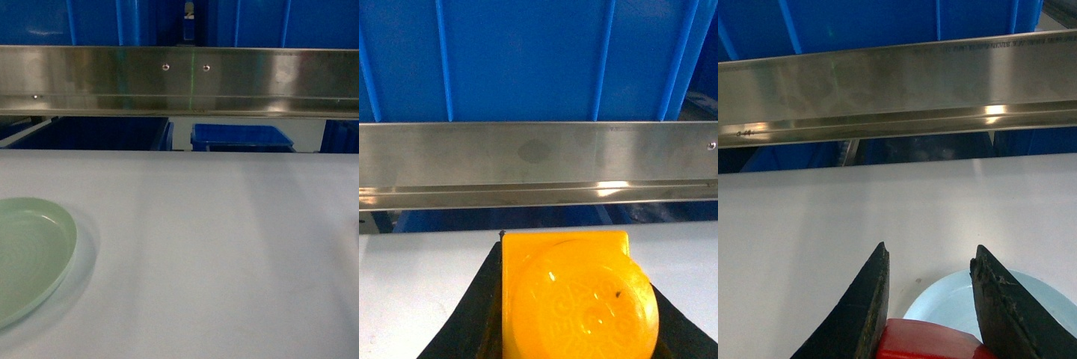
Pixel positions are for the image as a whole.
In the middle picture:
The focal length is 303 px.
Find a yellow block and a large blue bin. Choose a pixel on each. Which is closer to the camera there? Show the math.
Yellow block: at (578, 299), depth: about 6.1 cm
Large blue bin: at (518, 59), depth: about 25.7 cm
Depths: 6.1 < 25.7
Closer to the camera: yellow block
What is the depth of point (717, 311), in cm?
34.1
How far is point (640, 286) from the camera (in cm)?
6.1
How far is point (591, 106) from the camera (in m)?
0.284
